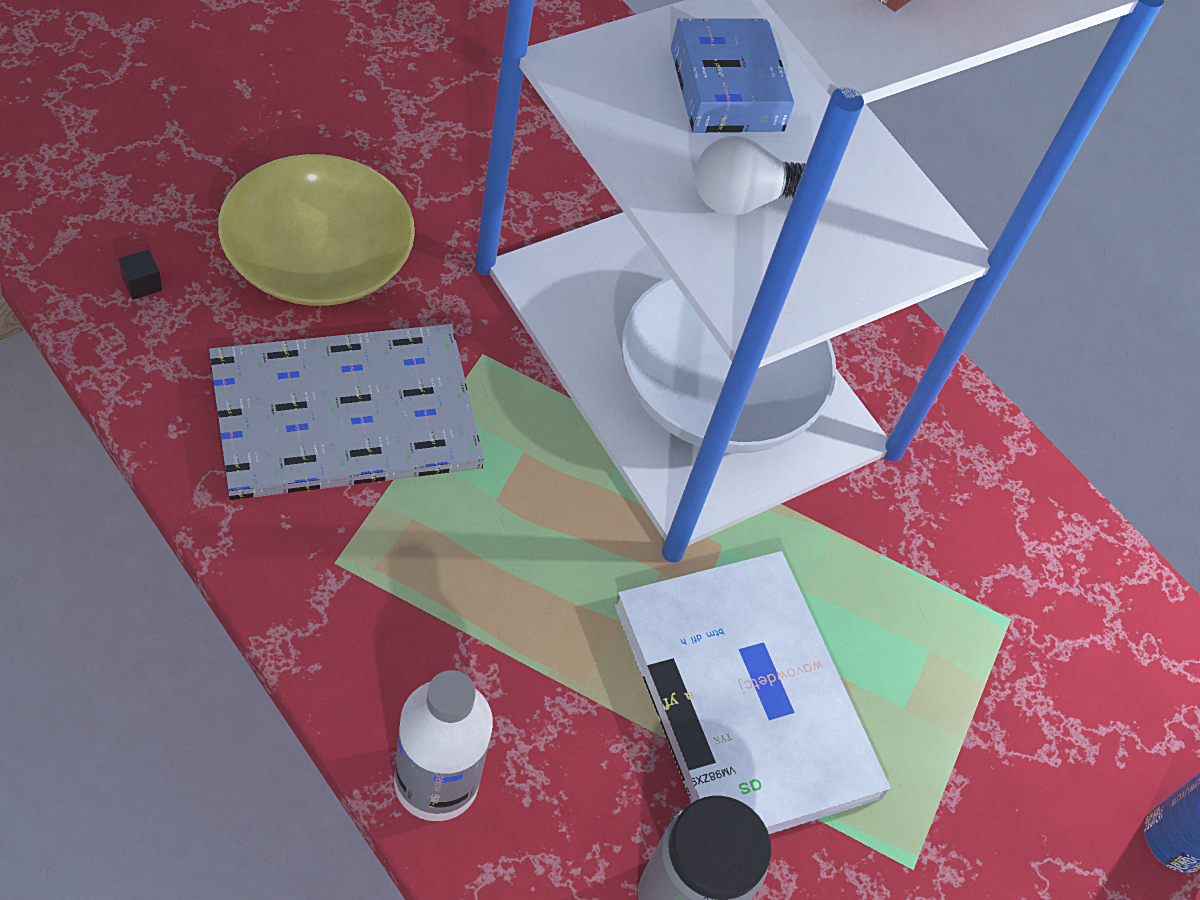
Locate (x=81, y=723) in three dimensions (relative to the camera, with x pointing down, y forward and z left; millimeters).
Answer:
(355, 2041, 674)

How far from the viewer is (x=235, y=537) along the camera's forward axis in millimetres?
1188

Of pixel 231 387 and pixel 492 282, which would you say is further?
pixel 492 282

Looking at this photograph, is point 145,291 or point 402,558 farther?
point 145,291

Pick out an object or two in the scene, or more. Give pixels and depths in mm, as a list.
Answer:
- box [731,75]: 1132 mm
- book [750,693]: 1158 mm

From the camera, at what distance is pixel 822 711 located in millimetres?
1158

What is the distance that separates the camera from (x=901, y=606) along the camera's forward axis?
1242mm

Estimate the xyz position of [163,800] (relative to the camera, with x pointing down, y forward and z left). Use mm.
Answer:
(447, 2003, 556)

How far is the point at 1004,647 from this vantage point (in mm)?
1236

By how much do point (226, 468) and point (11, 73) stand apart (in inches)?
18.51

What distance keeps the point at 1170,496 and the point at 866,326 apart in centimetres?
131.5

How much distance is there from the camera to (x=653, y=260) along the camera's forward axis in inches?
54.57

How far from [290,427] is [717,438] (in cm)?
35.6

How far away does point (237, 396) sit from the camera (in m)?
1.240

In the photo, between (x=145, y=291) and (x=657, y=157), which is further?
(x=145, y=291)

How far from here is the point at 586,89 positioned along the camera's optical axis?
1.146 m

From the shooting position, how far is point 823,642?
1.191 meters

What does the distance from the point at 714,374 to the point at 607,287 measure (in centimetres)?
12.5
